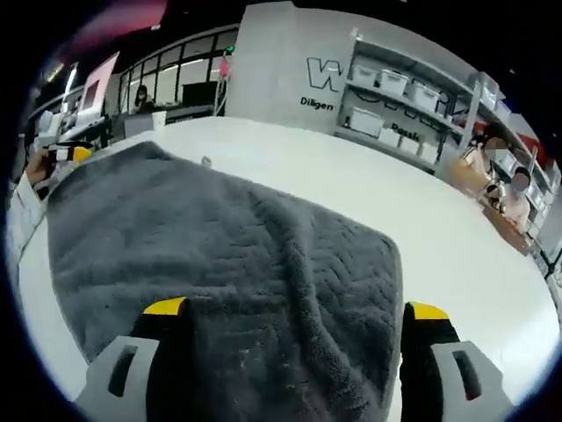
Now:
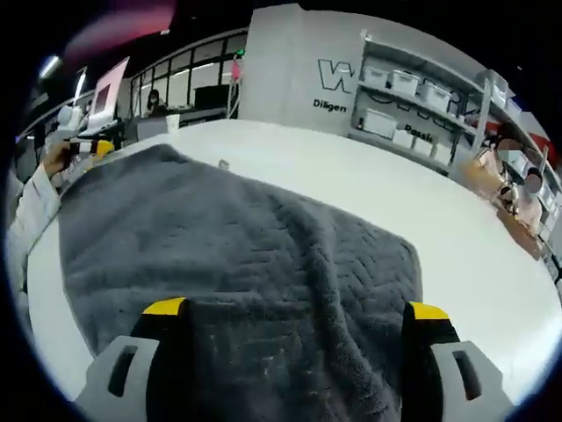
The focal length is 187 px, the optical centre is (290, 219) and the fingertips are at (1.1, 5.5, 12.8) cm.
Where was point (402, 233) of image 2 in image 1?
[383, 230]
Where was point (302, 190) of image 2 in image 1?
[283, 187]
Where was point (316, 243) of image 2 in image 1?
[292, 239]
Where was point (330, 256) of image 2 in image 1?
[306, 251]
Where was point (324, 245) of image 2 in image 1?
[300, 241]
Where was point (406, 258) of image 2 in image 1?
[385, 253]
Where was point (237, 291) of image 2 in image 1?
[214, 286]
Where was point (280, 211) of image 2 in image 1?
[258, 207]
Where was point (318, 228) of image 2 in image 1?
[295, 224]
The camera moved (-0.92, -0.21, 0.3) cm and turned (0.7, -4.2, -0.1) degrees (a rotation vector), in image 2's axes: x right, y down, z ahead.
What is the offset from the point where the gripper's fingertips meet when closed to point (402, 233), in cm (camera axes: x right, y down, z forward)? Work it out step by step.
Match in image 1: (383, 230)
Lens distortion: too large to triangulate
Estimated depth ≈ 24.4 cm
Right of the camera ≈ 16.8 cm
Down from the camera ≈ 2.2 cm
From the fingertips = (right, down, depth) - fingertips = (16.8, 2.2, 24.4) - (1.1, 5.5, 12.8) = (15.7, -3.3, 11.6) cm
Between the fingers? no
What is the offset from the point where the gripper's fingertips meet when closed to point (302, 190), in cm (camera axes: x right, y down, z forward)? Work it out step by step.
Match in image 1: (283, 187)
Lens distortion: small
With the camera's turn undone = (283, 187) rotated by (-0.7, 4.2, 0.1) degrees = (297, 189)
Shift in x = 297 - 302 = -5 px, too small to triangulate
Estimated depth ≈ 30.5 cm
Right of the camera = (x - centre x) * depth / focal length = (302 - 290) * 30.5 / 187 = 2.0 cm
Down from the camera = (y - centre y) * depth / focal length = (190 - 219) * 30.5 / 187 = -4.7 cm
From the fingertips = (right, down, depth) - fingertips = (2.0, -4.7, 30.5) - (1.1, 5.5, 12.8) = (0.9, -10.2, 17.7) cm
Between the fingers? no
